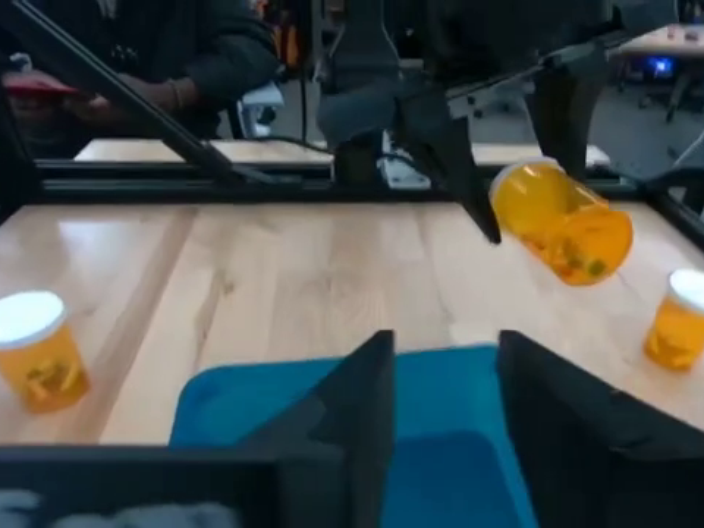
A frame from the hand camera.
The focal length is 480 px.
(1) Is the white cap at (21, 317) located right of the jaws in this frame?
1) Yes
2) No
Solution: 2) No
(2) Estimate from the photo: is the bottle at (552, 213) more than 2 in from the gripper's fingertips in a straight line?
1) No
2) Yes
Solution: 2) Yes
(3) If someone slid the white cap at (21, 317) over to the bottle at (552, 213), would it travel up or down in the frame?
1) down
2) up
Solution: 2) up
